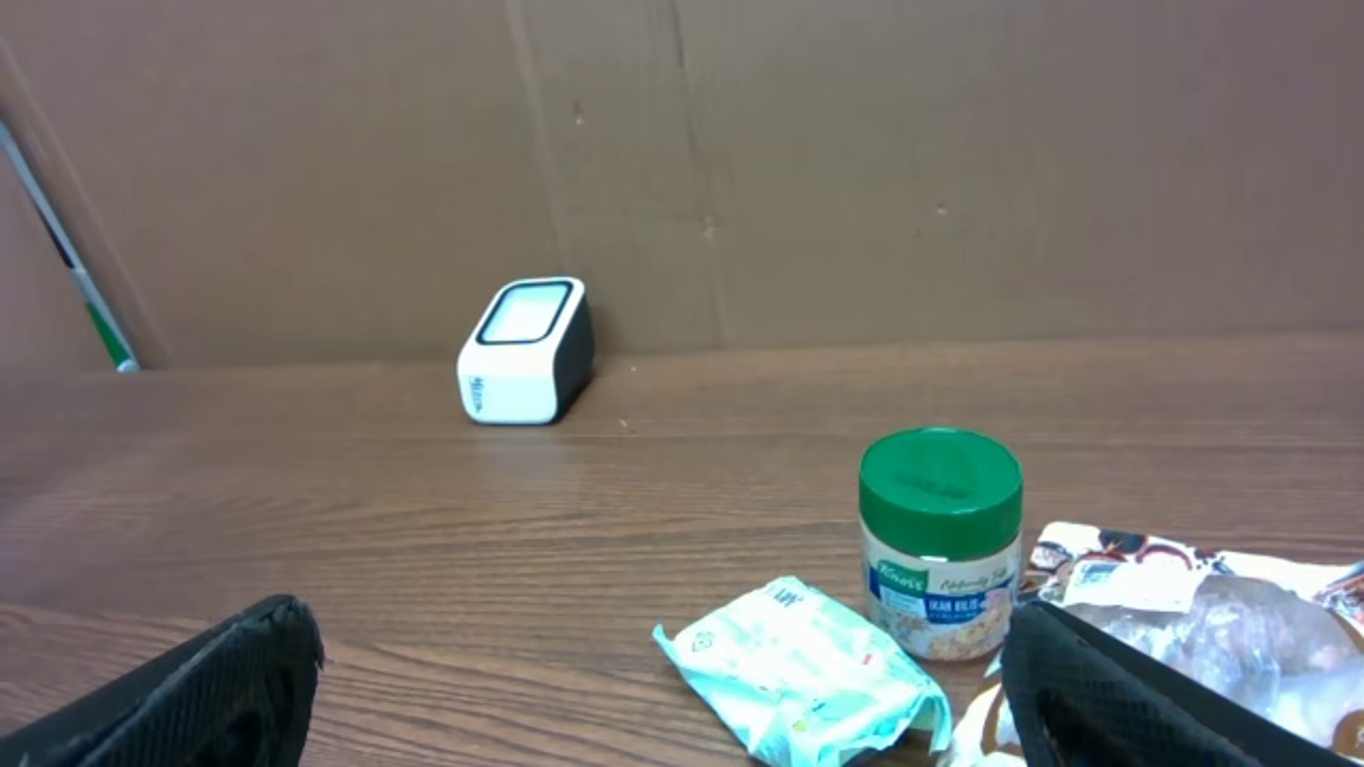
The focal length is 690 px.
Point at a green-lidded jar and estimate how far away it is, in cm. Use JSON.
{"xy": [940, 501], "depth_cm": 27.4}
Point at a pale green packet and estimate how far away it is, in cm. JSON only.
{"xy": [813, 684], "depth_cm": 27.3}
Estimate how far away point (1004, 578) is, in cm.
28.5
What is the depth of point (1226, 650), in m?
0.250
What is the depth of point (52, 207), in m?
0.838
